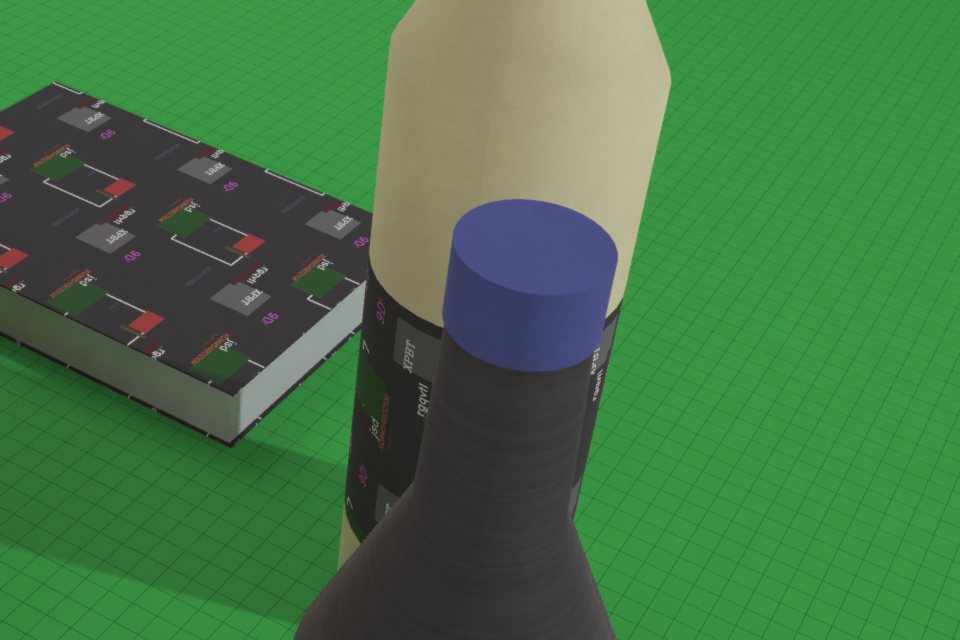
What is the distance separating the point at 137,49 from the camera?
93.5 centimetres

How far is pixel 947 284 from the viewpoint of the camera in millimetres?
841

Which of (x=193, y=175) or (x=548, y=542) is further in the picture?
(x=193, y=175)

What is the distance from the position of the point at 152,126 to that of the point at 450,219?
0.378 metres

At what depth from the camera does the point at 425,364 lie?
510mm

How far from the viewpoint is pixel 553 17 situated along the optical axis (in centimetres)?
44.6

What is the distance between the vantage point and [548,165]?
45.8 centimetres

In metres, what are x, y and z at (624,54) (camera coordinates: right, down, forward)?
(0.042, -0.078, 0.457)

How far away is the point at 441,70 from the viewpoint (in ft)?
1.498

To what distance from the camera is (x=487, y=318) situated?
0.274 meters

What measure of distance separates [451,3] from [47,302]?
0.992ft

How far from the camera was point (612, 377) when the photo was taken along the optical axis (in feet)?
2.429

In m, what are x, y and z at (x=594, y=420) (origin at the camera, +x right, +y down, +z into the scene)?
(0.041, 0.036, 0.555)

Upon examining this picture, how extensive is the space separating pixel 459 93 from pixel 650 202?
42.8 cm

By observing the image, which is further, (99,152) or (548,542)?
(99,152)

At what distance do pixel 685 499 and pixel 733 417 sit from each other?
6.5cm

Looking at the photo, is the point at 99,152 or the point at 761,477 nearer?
the point at 761,477

